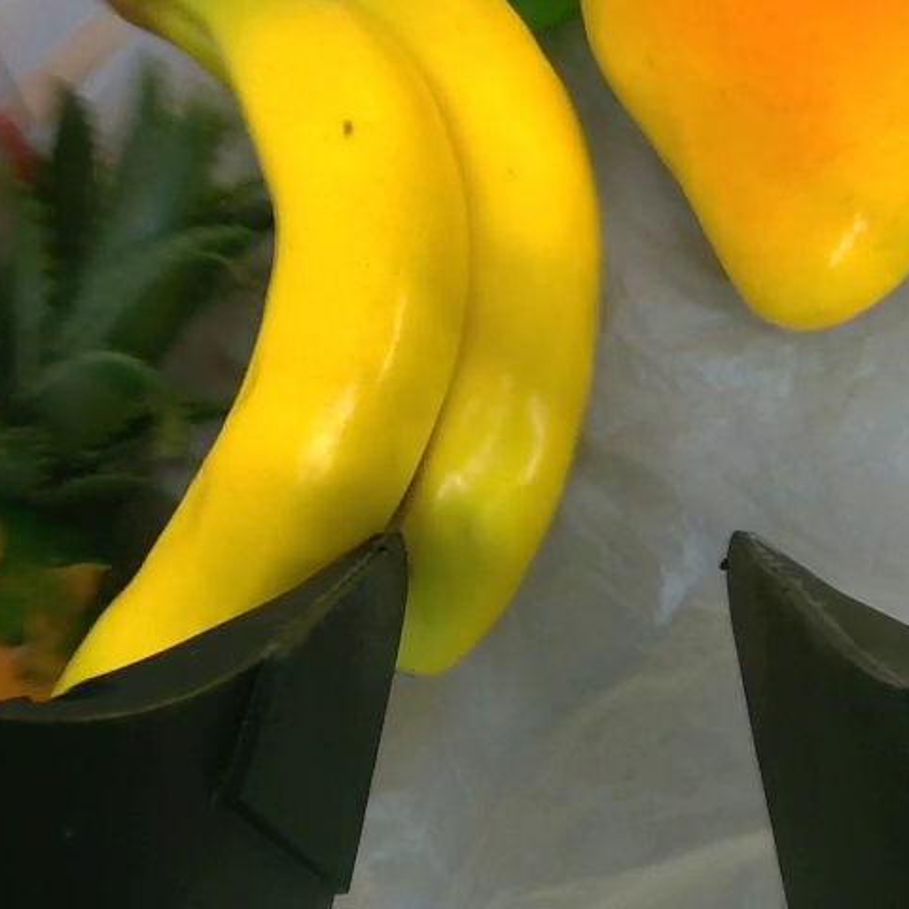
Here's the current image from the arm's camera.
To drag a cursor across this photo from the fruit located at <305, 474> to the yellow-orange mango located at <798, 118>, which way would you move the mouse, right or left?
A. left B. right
B

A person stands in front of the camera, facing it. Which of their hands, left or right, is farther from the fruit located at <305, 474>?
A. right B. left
B

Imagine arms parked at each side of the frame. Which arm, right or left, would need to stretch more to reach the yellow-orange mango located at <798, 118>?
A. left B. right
A

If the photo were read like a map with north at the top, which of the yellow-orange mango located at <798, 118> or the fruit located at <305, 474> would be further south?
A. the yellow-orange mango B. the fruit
B

